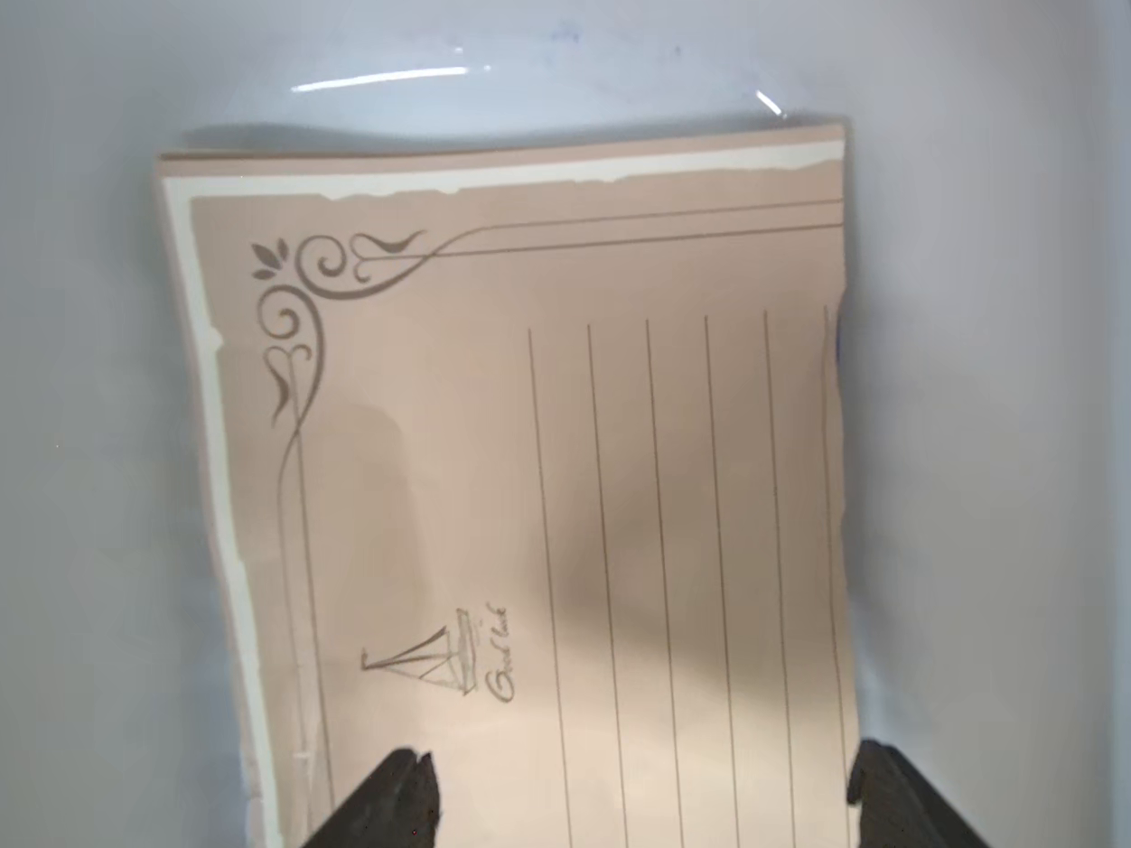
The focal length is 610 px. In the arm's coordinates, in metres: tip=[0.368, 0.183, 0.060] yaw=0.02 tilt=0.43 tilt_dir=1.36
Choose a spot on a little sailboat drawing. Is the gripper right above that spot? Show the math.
Little sailboat drawing: pixel (419, 658)
Where the gripper would land: (633, 673)
Gap right in the picture ≈ -0.046 m
Gap up in the picture ≈ 0.003 m
Picture right, in the arm's axes = (cos(yaw), sin(yaw)) = (cos(0.02), sin(0.02)) = (1.000, 0.020)
Picture up, in the arm's axes = (-sin(yaw), cos(yaw)) = (-0.020, 1.000)
Move = gap right × picture right + gap up × picture up = -0.046 × (1.000, 0.020) + 0.003 × (-0.020, 1.000) = (-0.046, 0.002) m
Target = tip + move = (0.368, 0.183) + (-0.046, 0.002) = (0.322, 0.185) m
Distance to move = √((-0.046)² + 0.002²) = 0.046 m
Lined up (within 0.02 m)? 0.046 ≥ 0.02, so no
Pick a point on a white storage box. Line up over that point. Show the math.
White storage box: pixel (22, 351)
Where the gripper would land: (633, 673)
Gap right in the picture ≈ -0.121 m
Gap up in the picture ≈ 0.063 m
Picture right, in the arm's axes = (cos(yaw), sin(yaw)) = (cos(0.02), sin(0.02)) = (1.000, 0.020)
Picture up, in the arm's axes = (-sin(yaw), cos(yaw)) = (-0.020, 1.000)
Move = gap right × picture right + gap up × picture up = -0.121 × (1.000, 0.020) + 0.063 × (-0.020, 1.000) = (-0.122, 0.061) m
Target = tip + move = (0.368, 0.183) + (-0.122, 0.061) = (0.246, 0.244) m
Distance to move = √((-0.122)² + 0.061²) = 0.136 m
Lined up already (within 0.02 m)? 0.136 ≥ 0.02, so no
